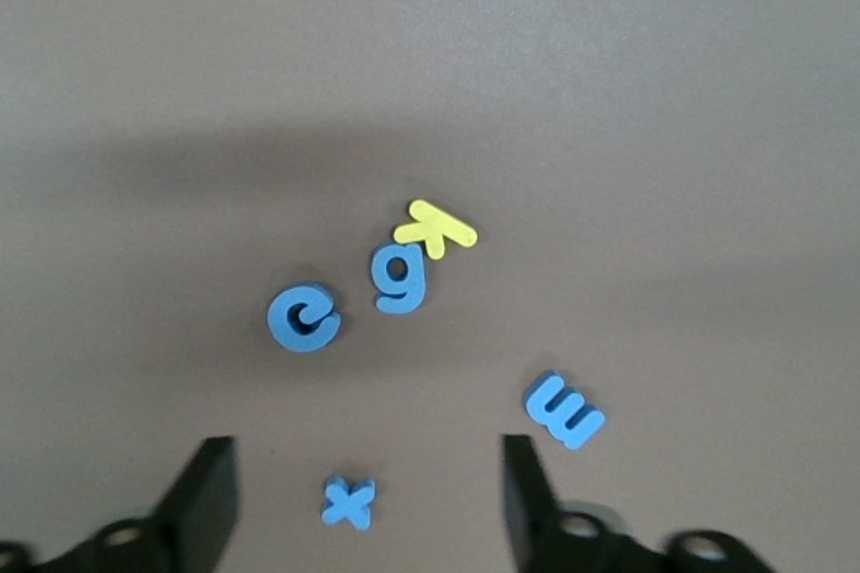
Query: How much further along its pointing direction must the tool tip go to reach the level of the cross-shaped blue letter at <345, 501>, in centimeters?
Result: ~13.9 centimetres
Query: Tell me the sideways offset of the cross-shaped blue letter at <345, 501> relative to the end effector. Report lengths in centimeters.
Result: 1.9 centimetres to the left
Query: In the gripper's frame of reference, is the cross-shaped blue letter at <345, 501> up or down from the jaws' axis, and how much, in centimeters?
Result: 9.0 centimetres down
